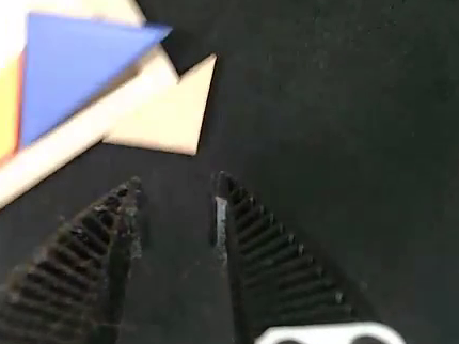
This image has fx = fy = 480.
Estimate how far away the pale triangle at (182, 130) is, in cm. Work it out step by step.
Physical size ≈ 2.7 cm
Opposite edges: (157, 95), (197, 150)
Size in the image = √((197 − 157)² + (150 − 95)²) = 68 px
Distance from the camera = focal length × physical size / size in the image = 480 × 2.7 / 68 = 19.1 cm
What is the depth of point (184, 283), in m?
0.211
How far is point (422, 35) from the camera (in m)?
0.193
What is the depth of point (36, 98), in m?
0.169
